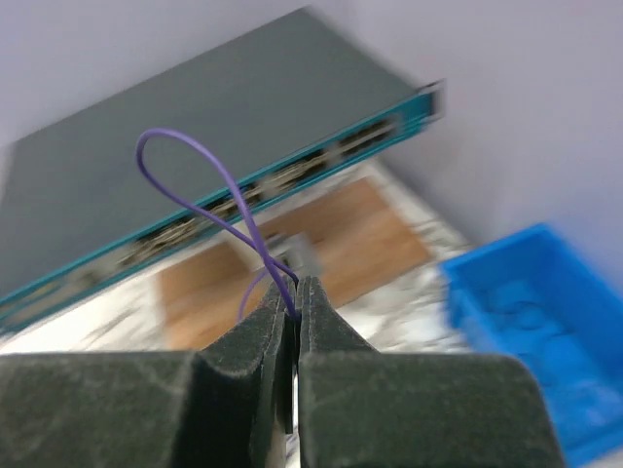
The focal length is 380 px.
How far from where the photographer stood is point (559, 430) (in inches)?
17.23

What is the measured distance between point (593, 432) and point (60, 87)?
30.28 inches

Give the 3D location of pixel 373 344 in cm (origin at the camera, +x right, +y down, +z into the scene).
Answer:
(8.5, 15.5, 54.5)

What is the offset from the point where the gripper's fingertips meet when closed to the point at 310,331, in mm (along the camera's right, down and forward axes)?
(5, 3, -59)

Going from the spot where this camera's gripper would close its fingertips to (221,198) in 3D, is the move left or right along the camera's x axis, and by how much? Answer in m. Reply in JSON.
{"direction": "left", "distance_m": 0.075}

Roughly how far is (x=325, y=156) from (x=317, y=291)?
0.24 metres

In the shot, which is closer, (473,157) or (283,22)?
(283,22)

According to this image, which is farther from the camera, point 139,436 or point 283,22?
point 283,22

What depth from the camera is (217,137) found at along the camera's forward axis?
1.246 ft

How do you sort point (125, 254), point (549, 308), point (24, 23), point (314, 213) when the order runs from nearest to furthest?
point (125, 254) → point (24, 23) → point (549, 308) → point (314, 213)

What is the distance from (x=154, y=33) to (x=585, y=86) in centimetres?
50.5

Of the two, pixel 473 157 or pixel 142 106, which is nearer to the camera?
pixel 142 106

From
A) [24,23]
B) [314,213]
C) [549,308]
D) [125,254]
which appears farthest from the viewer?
[314,213]

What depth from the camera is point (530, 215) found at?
1.658ft

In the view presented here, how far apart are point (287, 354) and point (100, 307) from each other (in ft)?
2.31

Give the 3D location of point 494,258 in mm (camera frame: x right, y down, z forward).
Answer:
(233, 29, 492)

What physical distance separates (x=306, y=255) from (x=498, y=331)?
1.017ft

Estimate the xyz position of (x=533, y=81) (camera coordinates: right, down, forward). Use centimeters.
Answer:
(23.6, -16.6, 40.6)

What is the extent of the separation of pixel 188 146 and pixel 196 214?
0.09 m

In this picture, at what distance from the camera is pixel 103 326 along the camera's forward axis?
65.2cm

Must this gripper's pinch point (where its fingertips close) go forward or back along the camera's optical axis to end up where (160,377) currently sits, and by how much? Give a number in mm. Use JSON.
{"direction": "back", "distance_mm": 116}

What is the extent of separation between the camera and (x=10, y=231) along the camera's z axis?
37.6cm

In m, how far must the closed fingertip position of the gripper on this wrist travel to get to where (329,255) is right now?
0.49

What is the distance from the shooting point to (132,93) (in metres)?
0.49

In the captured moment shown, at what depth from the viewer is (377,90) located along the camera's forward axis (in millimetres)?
360

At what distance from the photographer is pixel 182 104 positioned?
442mm

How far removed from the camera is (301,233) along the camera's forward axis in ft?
2.23
